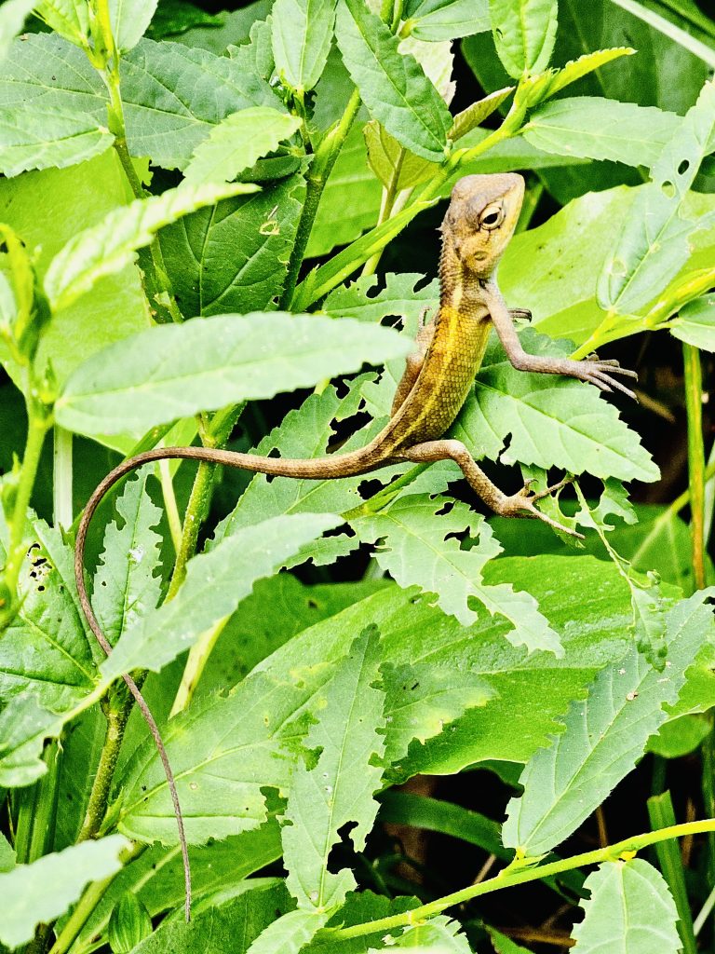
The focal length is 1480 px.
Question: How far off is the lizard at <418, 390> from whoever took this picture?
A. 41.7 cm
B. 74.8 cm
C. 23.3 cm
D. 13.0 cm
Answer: A.

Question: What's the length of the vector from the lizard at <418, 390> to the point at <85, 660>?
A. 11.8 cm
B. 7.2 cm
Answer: A.

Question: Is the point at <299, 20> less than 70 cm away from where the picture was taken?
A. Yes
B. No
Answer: A.

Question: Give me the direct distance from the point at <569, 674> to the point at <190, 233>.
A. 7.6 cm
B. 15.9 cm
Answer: B.

